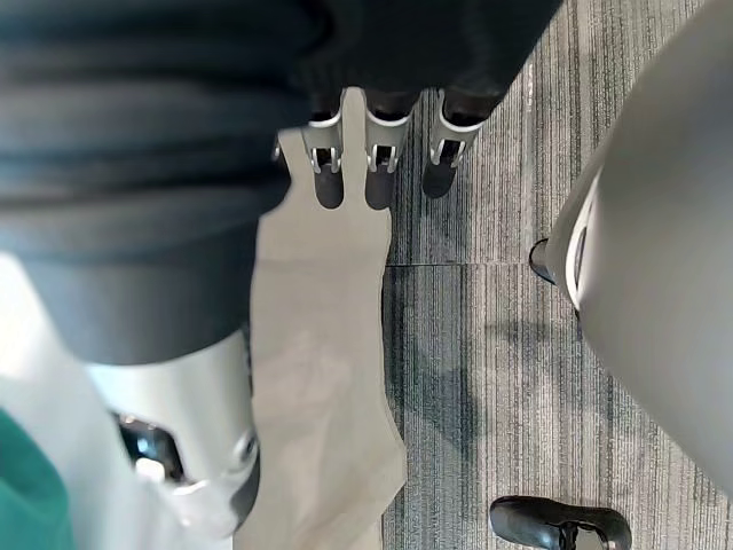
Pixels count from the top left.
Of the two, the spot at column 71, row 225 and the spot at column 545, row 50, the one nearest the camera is the spot at column 71, row 225.
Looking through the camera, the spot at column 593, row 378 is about 51.9cm away.
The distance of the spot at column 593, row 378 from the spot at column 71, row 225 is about 63.2cm.
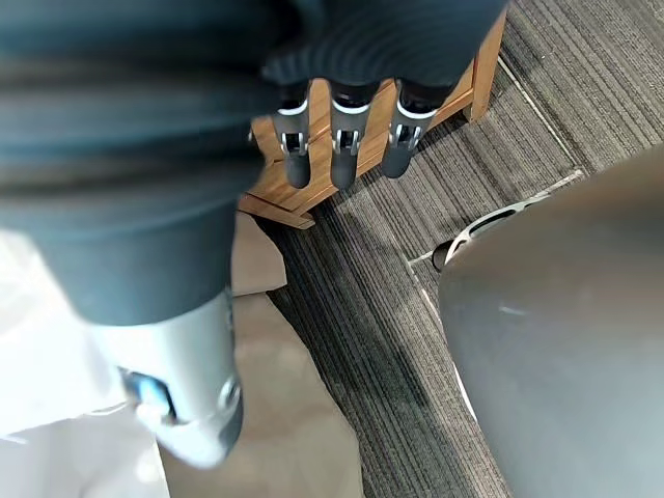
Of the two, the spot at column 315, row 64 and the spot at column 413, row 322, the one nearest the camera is the spot at column 315, row 64.
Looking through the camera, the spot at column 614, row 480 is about 8.2cm away.
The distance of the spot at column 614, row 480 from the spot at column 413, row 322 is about 52.8cm.
